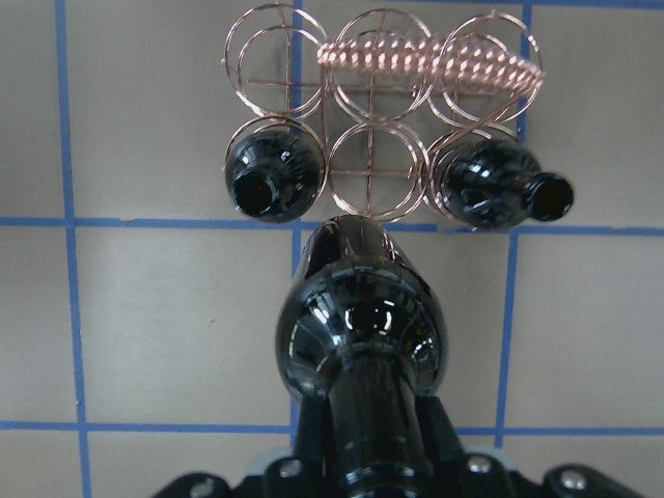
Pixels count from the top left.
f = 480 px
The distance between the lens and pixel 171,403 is 55 cm.
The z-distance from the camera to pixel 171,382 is 55 cm.
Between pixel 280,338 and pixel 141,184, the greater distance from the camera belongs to pixel 141,184.
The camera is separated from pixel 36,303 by 53 cm.
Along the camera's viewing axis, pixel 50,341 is 54 cm out.
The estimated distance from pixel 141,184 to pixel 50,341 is 21 cm.
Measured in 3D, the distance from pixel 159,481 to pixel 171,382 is 13 cm.
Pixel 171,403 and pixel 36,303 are 19 cm apart.
